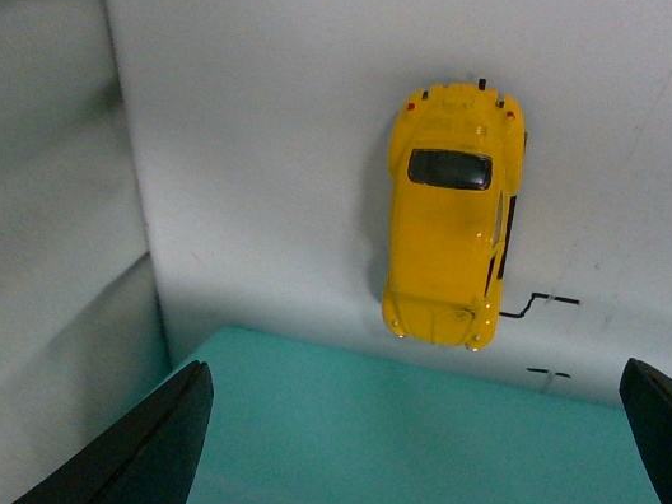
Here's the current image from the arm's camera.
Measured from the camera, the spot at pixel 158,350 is 29.0 centimetres away.
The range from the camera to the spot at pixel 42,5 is 18.0 centimetres.
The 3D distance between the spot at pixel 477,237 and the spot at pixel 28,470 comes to 20.4 centimetres.
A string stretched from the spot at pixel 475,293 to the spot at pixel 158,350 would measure 19.4 centimetres.
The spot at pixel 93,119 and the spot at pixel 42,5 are 4.5 centimetres apart.
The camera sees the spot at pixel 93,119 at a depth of 21.2 centimetres.
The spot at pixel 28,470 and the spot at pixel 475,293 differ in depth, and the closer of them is the spot at pixel 475,293.
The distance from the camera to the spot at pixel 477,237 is 16.1 centimetres.
